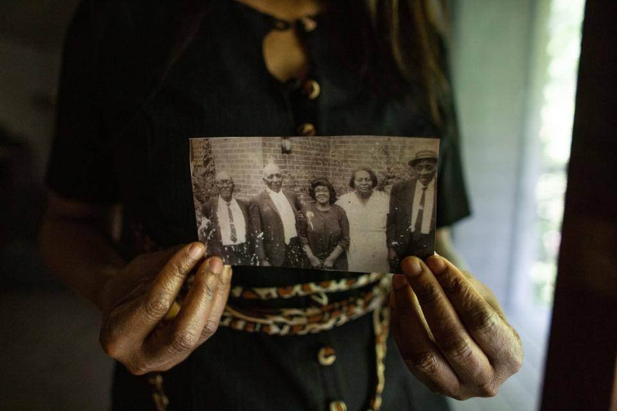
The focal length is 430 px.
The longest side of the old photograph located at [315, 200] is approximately 16.0 cm.
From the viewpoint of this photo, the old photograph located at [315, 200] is 28.5 cm away.
